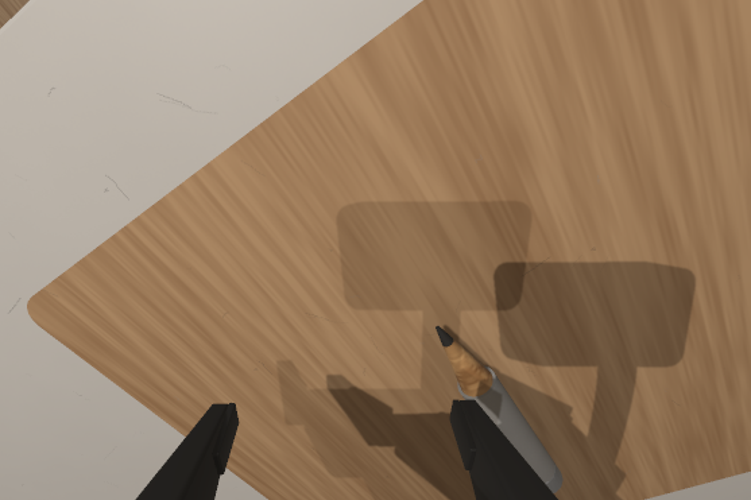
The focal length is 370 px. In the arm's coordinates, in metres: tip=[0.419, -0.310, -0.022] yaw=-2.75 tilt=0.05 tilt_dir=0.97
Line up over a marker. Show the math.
Marker: pixel (499, 409)
Going straight down, the gripper lands at: (348, 317)
Error right in the picture ≈ 0.070 m
Error up in the picture ≈ -0.038 m
Picture right, in the arm's axes = (cos(yaw), sin(yaw)) = (cos(-2.75), sin(-2.75)) = (-0.924, -0.382)
Picture up, in the arm's axes = (-sin(yaw), cos(yaw)) = (0.382, -0.924)
Move = error right * picture right + error up * picture up = 0.070 * (-0.924, -0.382) + (-0.038) * (0.382, -0.924) = (-0.079, 0.008) m
New position = tip + move = (0.419, -0.310) + (-0.079, 0.008) = (0.340, -0.302) m
Distance to move = sqrt((-0.079)^2 + 0.008^2) = 0.079 m
Lined up before the move (within 0.02 m)? 0.079 >= 0.02, so no
